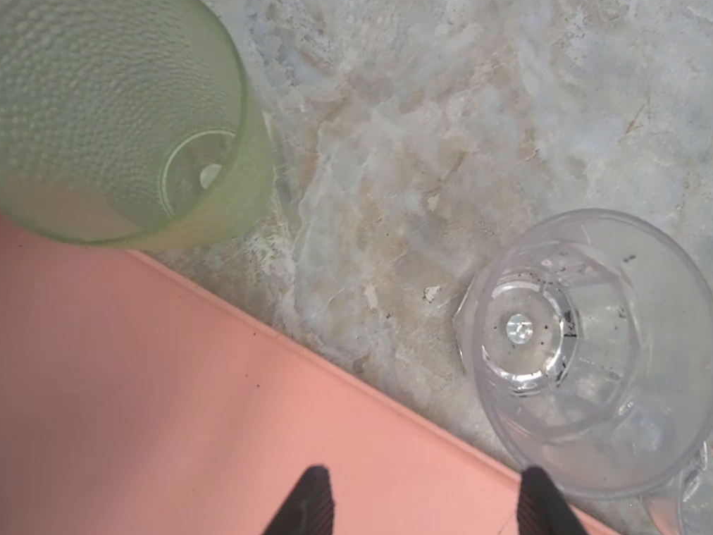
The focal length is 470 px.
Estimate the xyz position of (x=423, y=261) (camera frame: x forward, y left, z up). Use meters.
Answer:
(0.236, -0.034, 0.003)

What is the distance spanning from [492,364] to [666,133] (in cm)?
15.2

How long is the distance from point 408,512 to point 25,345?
0.183 meters

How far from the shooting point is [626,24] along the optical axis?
23.7 cm

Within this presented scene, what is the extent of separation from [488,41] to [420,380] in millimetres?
169

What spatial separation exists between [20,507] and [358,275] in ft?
0.546

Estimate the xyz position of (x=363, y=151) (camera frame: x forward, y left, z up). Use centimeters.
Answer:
(24.0, -0.5, 5.6)

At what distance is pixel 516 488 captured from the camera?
225 mm

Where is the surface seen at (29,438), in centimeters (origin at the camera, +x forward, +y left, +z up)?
(23.6, 13.7, -6.7)

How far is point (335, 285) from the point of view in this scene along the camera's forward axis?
0.237 meters

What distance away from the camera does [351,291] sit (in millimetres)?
237

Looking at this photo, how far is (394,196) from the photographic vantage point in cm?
23.8

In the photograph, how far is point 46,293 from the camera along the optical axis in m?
0.238

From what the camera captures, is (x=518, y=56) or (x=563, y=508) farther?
(x=518, y=56)

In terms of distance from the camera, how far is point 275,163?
24.2 centimetres

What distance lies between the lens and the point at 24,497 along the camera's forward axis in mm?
235

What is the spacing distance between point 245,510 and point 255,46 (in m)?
0.205

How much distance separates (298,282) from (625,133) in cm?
18.8

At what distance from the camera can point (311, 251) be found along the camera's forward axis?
0.239 m

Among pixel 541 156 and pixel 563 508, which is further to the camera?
pixel 541 156

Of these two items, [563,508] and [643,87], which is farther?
[643,87]
